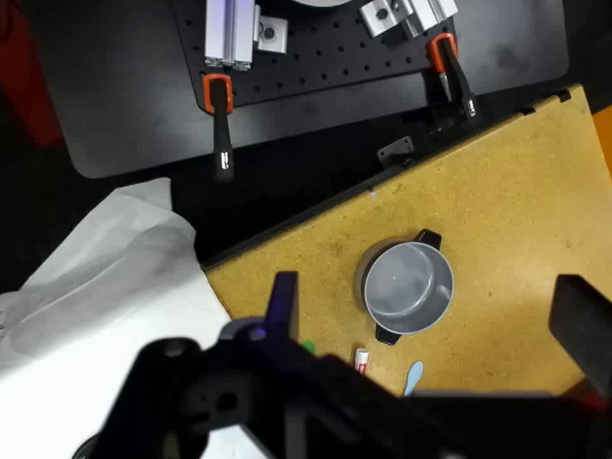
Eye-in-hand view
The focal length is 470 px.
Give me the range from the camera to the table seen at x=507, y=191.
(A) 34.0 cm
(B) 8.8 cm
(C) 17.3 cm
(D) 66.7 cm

D

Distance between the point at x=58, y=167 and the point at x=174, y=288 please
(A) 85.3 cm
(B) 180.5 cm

A

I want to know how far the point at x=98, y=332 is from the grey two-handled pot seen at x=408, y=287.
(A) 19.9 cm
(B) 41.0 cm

B

